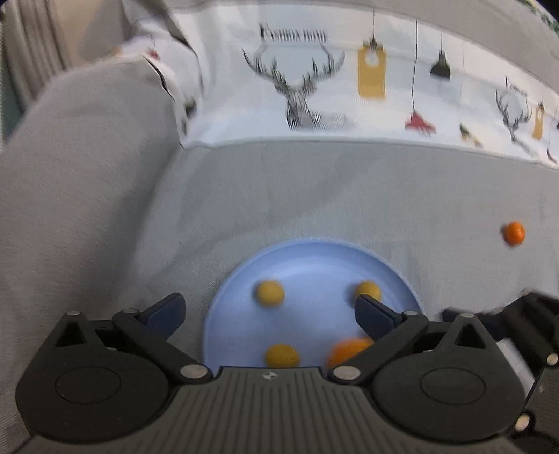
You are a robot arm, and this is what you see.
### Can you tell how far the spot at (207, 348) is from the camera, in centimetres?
19.0

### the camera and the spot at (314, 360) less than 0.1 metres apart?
No

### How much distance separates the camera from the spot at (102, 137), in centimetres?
18.8

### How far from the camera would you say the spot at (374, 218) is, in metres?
0.301

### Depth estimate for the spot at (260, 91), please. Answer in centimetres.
43.4

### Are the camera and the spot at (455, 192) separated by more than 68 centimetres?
No

